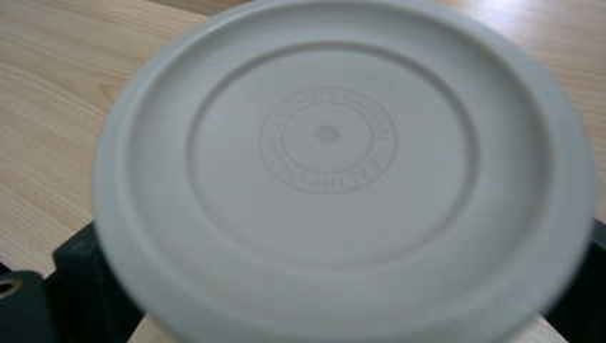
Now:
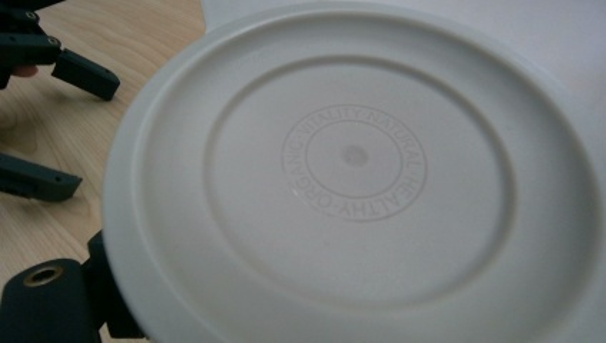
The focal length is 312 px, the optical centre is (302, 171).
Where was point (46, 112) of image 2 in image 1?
out of view
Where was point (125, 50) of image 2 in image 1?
out of view
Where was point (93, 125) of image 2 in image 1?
out of view
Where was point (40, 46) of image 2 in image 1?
out of view
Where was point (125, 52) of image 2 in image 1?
out of view
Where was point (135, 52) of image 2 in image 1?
out of view
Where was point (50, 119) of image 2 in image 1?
out of view
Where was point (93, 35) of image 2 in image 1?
out of view
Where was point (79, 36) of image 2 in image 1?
out of view
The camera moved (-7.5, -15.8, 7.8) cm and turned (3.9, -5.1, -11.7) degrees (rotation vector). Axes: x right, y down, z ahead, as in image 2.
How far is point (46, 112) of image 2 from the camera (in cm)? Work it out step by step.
Match in image 1: out of view, so can't triangulate
Estimated depth ≈ 24.5 cm
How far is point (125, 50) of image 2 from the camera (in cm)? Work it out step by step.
Match in image 1: out of view, so can't triangulate
Estimated depth ≈ 29.8 cm
